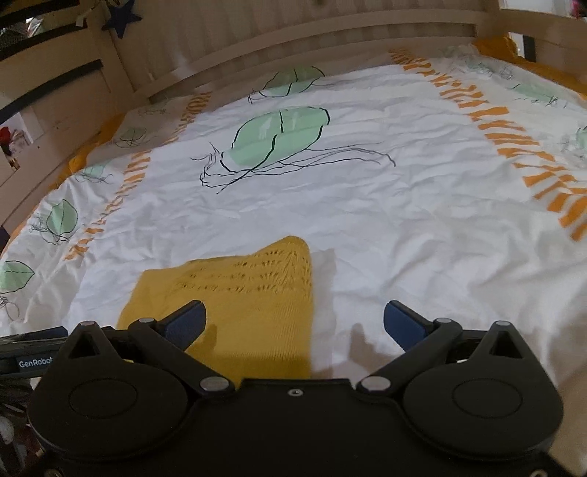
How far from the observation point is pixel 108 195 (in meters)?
0.636

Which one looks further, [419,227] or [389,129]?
[389,129]

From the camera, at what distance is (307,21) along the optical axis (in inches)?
35.93

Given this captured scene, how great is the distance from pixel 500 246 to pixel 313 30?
1.165 meters

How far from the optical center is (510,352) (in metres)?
0.062

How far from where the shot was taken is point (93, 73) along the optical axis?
0.883 metres

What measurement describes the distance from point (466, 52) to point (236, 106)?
909mm

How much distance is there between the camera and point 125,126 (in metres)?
0.922

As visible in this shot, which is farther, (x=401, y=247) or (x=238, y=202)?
(x=238, y=202)

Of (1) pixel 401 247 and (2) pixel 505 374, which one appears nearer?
(2) pixel 505 374

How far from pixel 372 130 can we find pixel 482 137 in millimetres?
190

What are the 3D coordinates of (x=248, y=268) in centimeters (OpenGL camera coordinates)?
(-4.1, -2.4, -22.7)

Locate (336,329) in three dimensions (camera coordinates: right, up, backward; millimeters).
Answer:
(29, -65, -192)

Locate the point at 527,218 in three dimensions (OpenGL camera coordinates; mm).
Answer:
(228, 22, -198)

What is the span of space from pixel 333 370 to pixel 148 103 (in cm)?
154.6

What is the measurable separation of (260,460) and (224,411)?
0.015m

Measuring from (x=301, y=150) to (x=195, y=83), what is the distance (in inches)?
41.66

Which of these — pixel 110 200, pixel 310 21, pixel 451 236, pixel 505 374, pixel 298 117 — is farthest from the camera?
pixel 310 21

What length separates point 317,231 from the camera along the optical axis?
28.9cm

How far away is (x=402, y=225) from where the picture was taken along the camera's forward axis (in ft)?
0.851

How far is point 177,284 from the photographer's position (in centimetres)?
24.8

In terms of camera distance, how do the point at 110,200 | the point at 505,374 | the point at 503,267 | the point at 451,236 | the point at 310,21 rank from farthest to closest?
the point at 310,21
the point at 110,200
the point at 451,236
the point at 503,267
the point at 505,374

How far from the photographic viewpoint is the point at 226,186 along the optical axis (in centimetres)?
45.4
